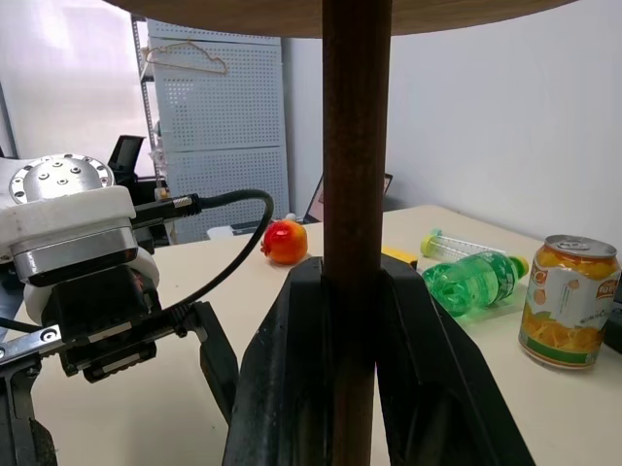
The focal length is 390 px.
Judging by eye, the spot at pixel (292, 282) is 78 mm from the camera.
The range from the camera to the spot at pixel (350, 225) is 76 mm.
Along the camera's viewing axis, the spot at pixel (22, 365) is 161 mm out.
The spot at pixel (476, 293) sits 416 mm from the camera.
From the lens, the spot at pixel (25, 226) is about 147 mm away.
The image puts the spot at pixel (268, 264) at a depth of 602 mm.
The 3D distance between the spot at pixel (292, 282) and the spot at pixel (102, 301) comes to 132 mm.
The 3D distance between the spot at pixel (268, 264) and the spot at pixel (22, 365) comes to 445 mm.
